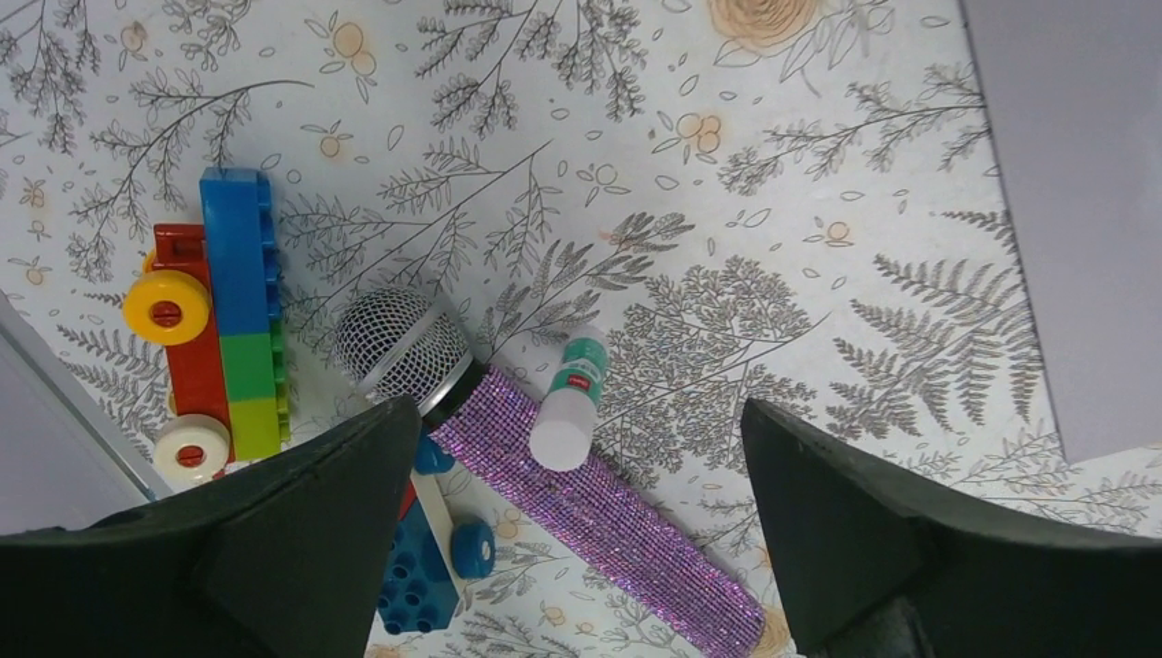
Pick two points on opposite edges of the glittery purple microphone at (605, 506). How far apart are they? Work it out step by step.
Physical size ~ 23.7 cm
Edges: (347, 309), (762, 625)
Size in the image = sqrt((762 - 347)**2 + (625 - 309)**2) = 522 px
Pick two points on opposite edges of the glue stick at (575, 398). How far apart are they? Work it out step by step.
Physical size ~ 1.7 cm
Edges: (549, 392), (598, 404)
Size in the image = sqrt((598 - 549)**2 + (404 - 392)**2) = 50 px
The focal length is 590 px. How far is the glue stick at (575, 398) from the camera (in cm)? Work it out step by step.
Distance from the camera = focal length * physical size / size in the image = 590 * 1.7 / 50 = 20.1 cm
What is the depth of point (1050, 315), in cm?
23.2
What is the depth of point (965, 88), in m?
0.208
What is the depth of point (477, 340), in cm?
27.0
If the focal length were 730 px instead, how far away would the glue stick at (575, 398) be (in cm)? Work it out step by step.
Distance from the camera = focal length * physical size / size in the image = 730 * 1.7 / 50 = 24.8 cm
